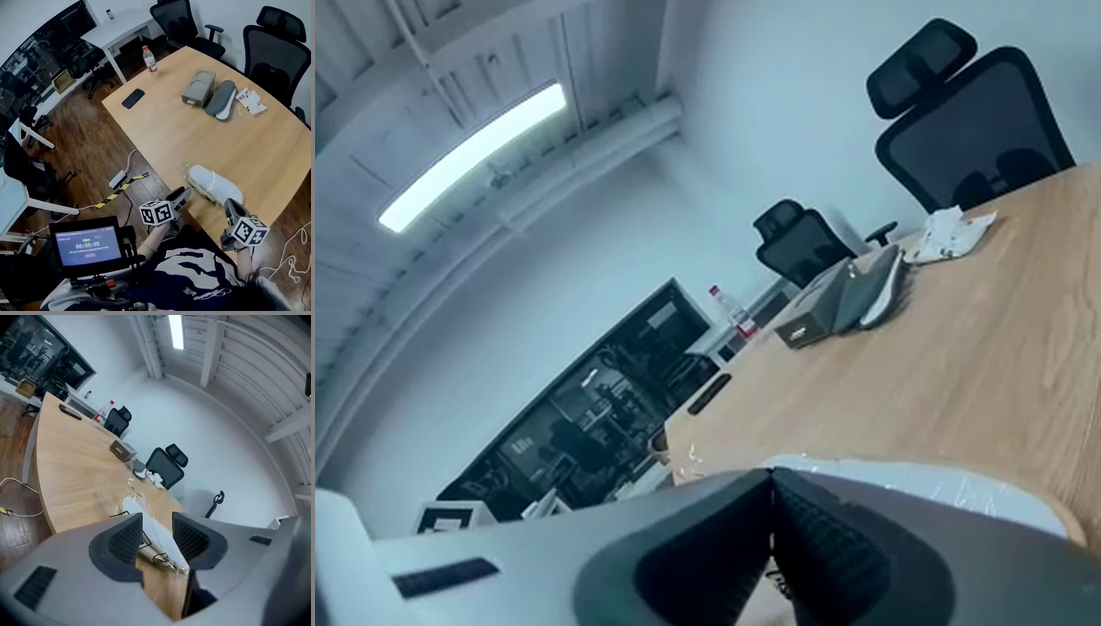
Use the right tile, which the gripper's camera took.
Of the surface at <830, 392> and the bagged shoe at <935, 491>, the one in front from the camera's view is the bagged shoe at <935, 491>.
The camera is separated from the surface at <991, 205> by 17.3 inches.
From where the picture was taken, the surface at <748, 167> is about 93.2 inches away.
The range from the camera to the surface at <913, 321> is 14.7 inches.
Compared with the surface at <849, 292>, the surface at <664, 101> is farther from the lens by 77.0 inches.
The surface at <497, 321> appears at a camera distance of 110.3 inches.
